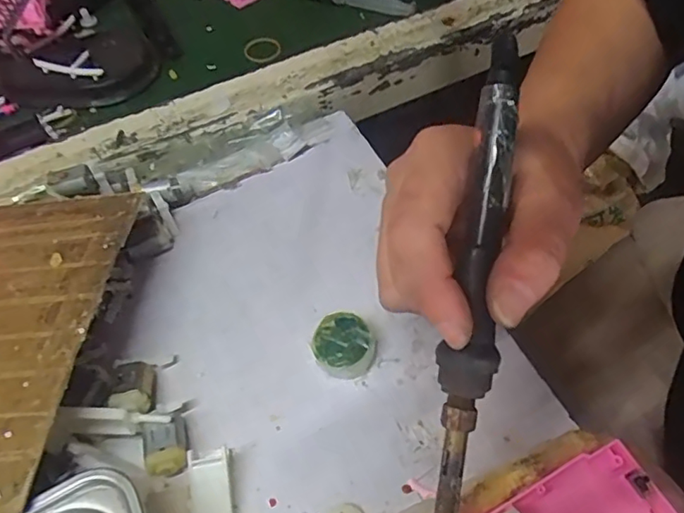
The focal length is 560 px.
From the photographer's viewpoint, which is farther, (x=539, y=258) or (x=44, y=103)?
(x=44, y=103)

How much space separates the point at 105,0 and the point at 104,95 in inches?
5.75

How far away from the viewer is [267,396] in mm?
302

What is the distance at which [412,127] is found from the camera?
1.601ft

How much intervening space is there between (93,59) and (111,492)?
0.343 meters

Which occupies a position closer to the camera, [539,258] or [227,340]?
[539,258]

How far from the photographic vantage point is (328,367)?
0.964 feet

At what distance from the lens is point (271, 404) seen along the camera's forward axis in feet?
0.980

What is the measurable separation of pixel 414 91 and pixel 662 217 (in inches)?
8.78

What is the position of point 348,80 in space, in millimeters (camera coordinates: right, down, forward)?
(6, -133, 428)

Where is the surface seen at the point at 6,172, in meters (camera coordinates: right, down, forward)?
(-0.224, -0.056, 0.392)

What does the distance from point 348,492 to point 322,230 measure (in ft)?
0.533

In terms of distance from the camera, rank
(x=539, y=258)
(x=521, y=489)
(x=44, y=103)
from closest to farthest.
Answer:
(x=539, y=258), (x=521, y=489), (x=44, y=103)

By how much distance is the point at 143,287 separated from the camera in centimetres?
34.7

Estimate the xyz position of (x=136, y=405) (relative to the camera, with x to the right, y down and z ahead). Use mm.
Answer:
(-103, 76, 288)

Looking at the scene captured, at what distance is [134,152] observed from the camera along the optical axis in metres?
0.396

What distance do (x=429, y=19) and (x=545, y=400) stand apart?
1.060 feet

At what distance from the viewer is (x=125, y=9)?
0.521m

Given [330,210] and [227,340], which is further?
[330,210]

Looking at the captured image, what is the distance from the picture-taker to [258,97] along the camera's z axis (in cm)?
41.6

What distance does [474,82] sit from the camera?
48.4cm

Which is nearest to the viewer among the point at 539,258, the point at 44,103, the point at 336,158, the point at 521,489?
the point at 539,258

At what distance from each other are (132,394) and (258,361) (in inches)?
2.58
